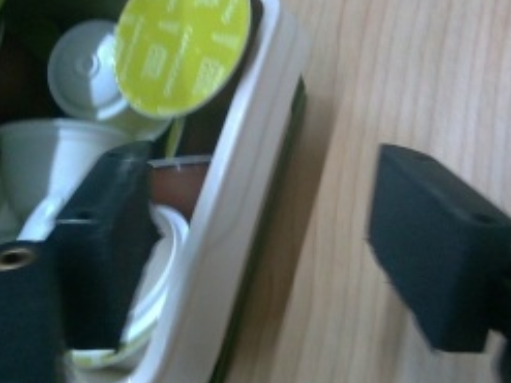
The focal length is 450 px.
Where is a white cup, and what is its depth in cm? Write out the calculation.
Pixel: (52, 148)
Edges: (3, 177), (101, 124)
Size in pixels = √((101 − 3)² + (177 − 124)²) = 111 px
Actual size ≈ 4.1 cm
Depth = focal length × actual size ÷ size in pixels = 450 × 4.1 ÷ 111 = 16.6 cm
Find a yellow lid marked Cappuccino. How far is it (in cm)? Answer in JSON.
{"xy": [187, 15], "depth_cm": 14.2}
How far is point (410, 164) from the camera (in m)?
0.092
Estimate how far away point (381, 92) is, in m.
0.178
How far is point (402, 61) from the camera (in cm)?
17.7
